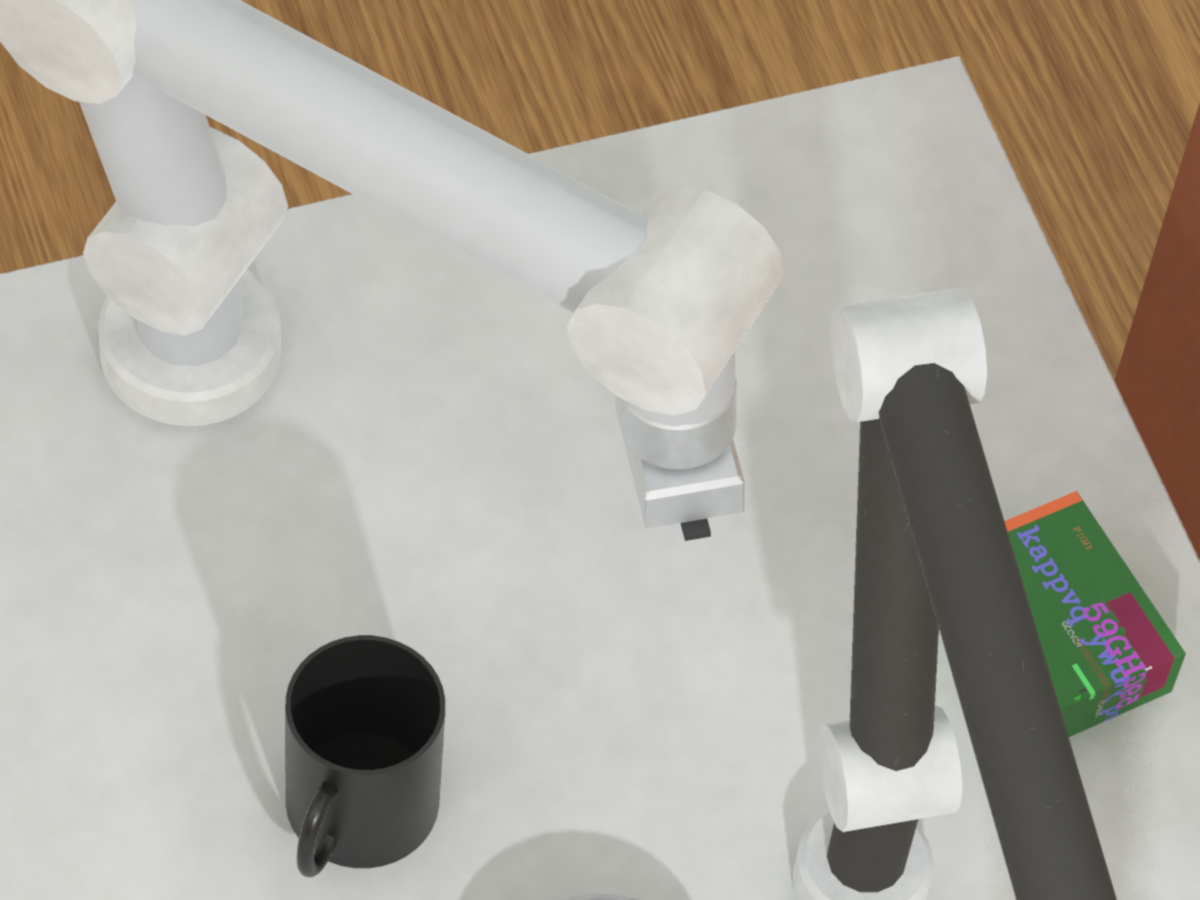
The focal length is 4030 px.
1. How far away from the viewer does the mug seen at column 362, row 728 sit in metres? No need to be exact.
2.4 m
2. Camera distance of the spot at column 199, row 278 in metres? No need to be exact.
2.3 m
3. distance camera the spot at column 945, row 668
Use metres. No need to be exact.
2.4 m
